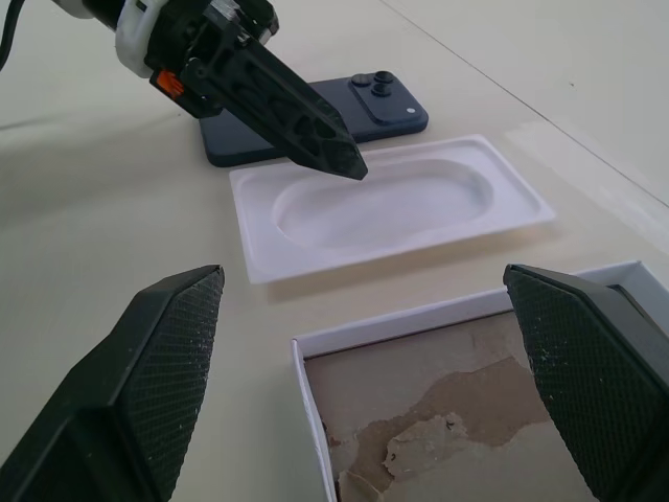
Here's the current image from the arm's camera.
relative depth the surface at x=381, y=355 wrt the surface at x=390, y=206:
-6.9 centimeters
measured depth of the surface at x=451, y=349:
18.9 centimeters
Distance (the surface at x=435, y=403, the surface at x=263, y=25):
19.1 centimeters
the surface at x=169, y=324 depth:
7.0 centimeters
